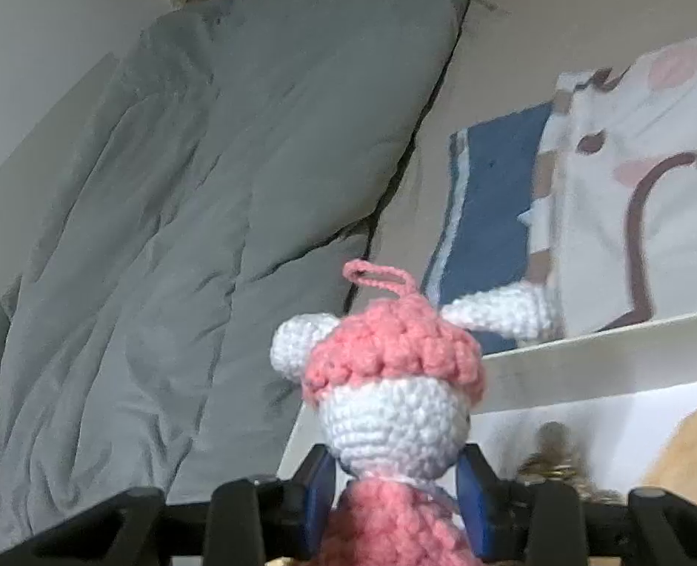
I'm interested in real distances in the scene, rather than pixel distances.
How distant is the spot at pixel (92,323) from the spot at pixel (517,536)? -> 23.0 inches
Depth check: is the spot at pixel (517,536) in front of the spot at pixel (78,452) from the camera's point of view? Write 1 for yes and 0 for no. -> 1
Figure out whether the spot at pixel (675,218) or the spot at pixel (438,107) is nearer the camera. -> The spot at pixel (675,218)
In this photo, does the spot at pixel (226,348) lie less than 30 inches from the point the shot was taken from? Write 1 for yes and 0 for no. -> 1
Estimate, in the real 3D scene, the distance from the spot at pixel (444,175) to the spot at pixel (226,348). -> 9.8 inches
